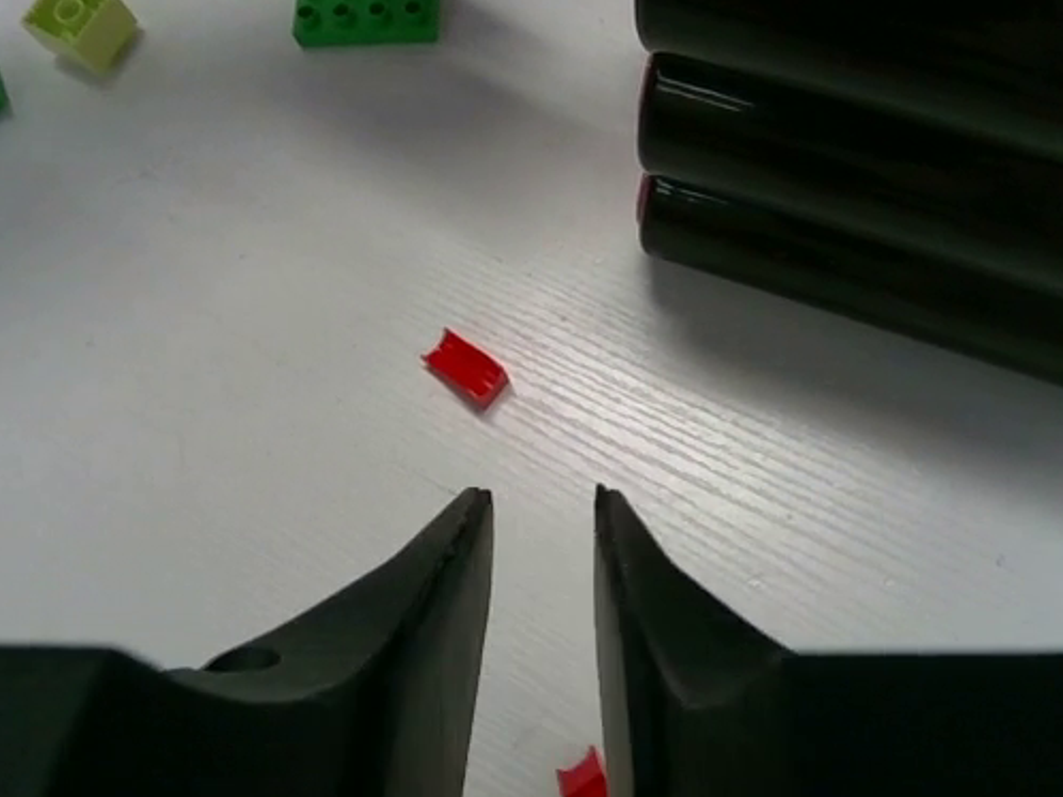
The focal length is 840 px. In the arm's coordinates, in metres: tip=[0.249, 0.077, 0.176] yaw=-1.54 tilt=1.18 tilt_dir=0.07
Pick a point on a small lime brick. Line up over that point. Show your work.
Small lime brick: at (80, 22)
Going straight down, the gripper lands at: (597, 587)
Offset right in the image ~ -0.229 m
Offset up in the image ~ 0.243 m
Image right, in the arm's axes = (cos(yaw), sin(yaw)) = (cos(-1.54), sin(-1.54)) = (0.031, -1.000)
Image up, in the arm's axes = (-sin(yaw), cos(yaw)) = (1.000, 0.031)
Move = offset right * image right + offset up * image up = -0.229 * (0.031, -1.000) + 0.243 * (1.000, 0.031) = (0.236, 0.237) m
Target = tip + move = (0.249, 0.077) + (0.236, 0.237) = (0.485, 0.314) m
Length of the move = sqrt(0.236**2 + 0.237**2) = 0.334 m
Already lined up (within 0.02 m)? 0.334 >= 0.02, so no
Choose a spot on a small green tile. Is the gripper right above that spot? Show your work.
Small green tile: at (351, 7)
Going straight down, the gripper lands at: (597, 587)
Offset right in the image ~ -0.106 m
Offset up in the image ~ 0.247 m
Image right, in the arm's axes = (cos(yaw), sin(yaw)) = (cos(-1.54), sin(-1.54)) = (0.031, -1.000)
Image up, in the arm's axes = (-sin(yaw), cos(yaw)) = (1.000, 0.031)
Move = offset right * image right + offset up * image up = -0.106 * (0.031, -1.000) + 0.247 * (1.000, 0.031) = (0.244, 0.114) m
Target = tip + move = (0.249, 0.077) + (0.244, 0.114) = (0.493, 0.191) m
Length of the move = sqrt(0.244**2 + 0.114**2) = 0.269 m
Lined up (within 0.02 m)? 0.269 >= 0.02, so no
